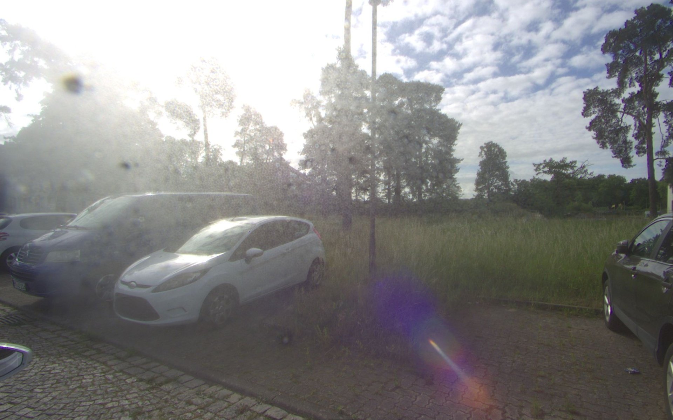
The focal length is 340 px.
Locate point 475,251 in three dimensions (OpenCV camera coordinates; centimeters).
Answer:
(312, 76, 775)

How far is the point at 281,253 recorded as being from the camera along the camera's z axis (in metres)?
5.86

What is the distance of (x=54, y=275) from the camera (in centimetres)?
524

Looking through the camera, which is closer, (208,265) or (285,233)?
(208,265)

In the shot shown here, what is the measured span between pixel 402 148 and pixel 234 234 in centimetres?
5146

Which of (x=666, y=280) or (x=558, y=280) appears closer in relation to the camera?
(x=666, y=280)

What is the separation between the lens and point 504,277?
6646mm

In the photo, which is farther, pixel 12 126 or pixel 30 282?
pixel 12 126

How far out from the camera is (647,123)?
35.6m

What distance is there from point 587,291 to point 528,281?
0.88 metres

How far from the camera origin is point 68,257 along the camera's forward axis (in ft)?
18.1

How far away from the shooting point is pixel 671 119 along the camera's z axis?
112ft

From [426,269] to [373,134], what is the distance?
7.23 feet

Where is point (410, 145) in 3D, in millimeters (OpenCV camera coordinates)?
(9850, -9116, 45981)

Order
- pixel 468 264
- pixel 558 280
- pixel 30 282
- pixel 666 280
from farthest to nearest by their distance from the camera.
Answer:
1. pixel 468 264
2. pixel 558 280
3. pixel 30 282
4. pixel 666 280

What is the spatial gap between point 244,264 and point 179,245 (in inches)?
53.7

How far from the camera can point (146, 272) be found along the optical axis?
4.55 meters

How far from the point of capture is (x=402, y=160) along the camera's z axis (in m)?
52.5

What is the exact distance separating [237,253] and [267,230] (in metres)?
1.23

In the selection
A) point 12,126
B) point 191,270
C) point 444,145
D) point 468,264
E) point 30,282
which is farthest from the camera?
point 444,145

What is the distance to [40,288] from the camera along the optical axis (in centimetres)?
524

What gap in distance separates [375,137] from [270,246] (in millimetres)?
2634

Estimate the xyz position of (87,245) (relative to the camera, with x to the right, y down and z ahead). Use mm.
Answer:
(-4006, 456, 5517)
